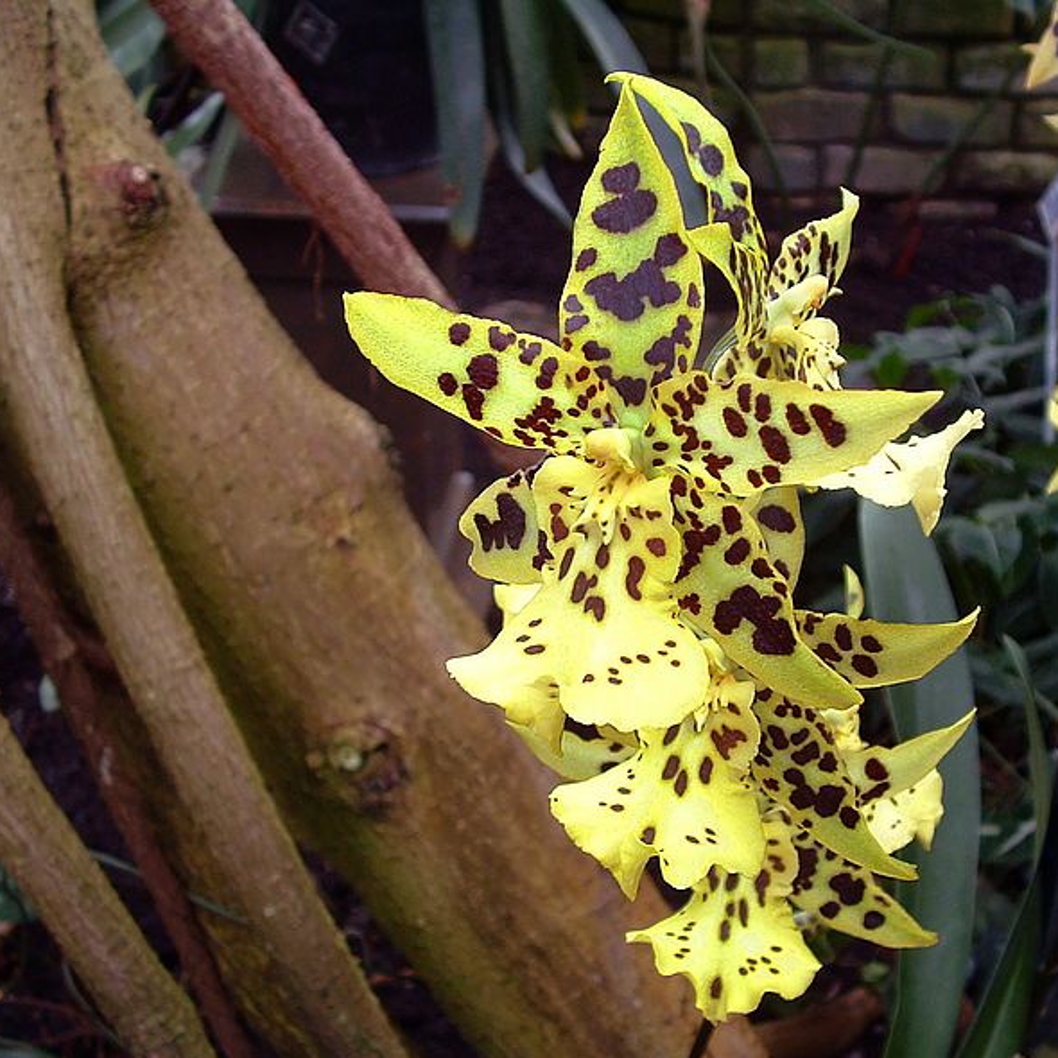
- the orchid flower cluster at (691, 563) real-world length: 13.9 cm
- the spotted orchid petal at (630, 269) actual length: 4.7 cm
- the spotted orchid petal at (630, 269) est. width: 2.0 cm
- the orchid flower cluster at (691, 563) to the spotted orchid petal at (630, 269) dist: 4.5 cm
